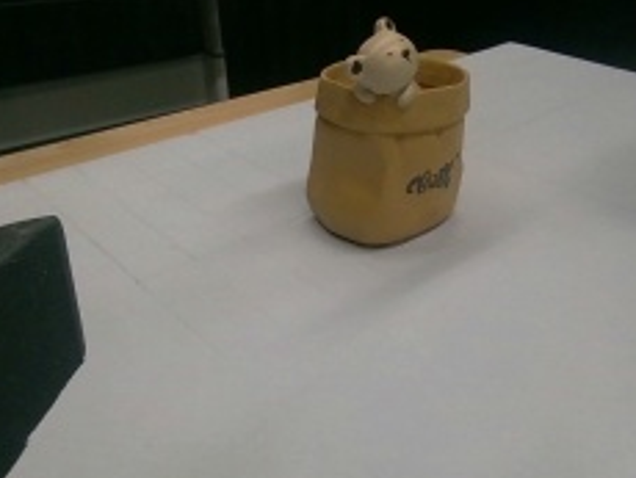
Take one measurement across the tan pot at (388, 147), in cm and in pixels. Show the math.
Physical span ≈ 7.4 cm
Opposite edges: (313, 144), (459, 157)
Apparent span = sqrt((459 - 313)^2 + (157 - 144)^2) = 147 px
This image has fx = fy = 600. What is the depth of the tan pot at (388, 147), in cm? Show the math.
Depth = focal length * physical span / apparent span = 600 * 7.4 / 147 = 30.2 cm
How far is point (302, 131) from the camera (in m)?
0.448
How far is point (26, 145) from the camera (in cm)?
161.3
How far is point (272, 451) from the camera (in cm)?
19.9
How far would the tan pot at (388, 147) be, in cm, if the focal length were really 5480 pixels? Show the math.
Depth = focal length * physical span / apparent span = 5480 * 7.4 / 147 = 275.9 cm
